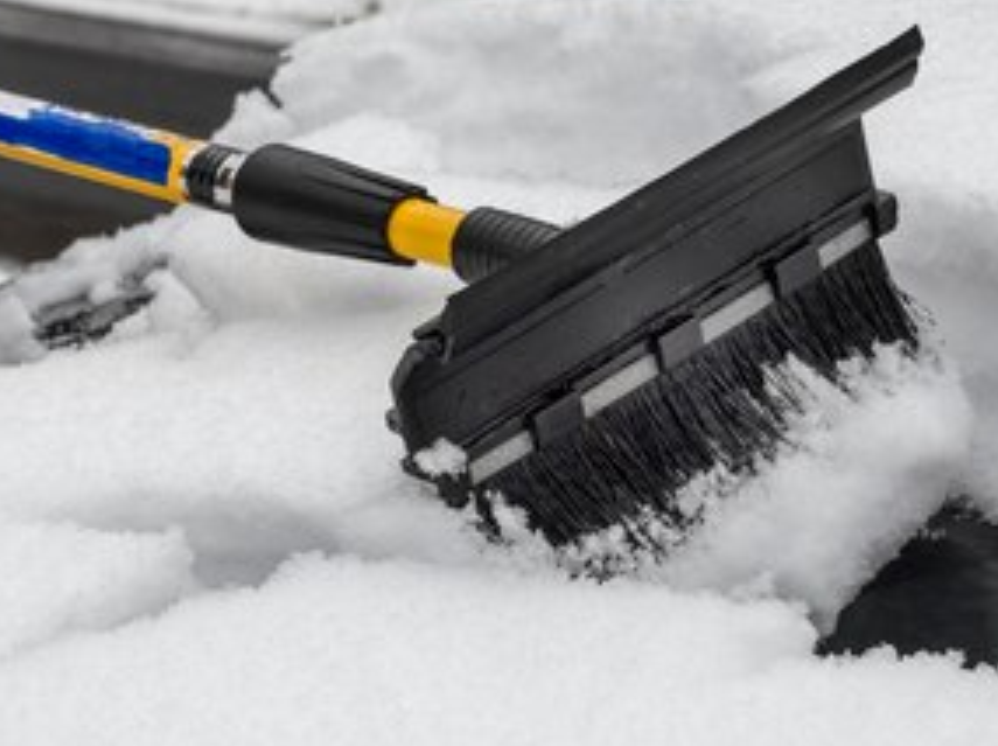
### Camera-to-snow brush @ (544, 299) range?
1.42 m

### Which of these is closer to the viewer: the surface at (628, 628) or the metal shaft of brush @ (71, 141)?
the surface at (628, 628)

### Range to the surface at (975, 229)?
1.53 m

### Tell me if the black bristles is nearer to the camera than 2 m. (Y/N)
Y

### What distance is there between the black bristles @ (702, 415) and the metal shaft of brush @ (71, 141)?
0.42 m

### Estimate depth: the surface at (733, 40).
1.73 m

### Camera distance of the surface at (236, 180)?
1.59 m

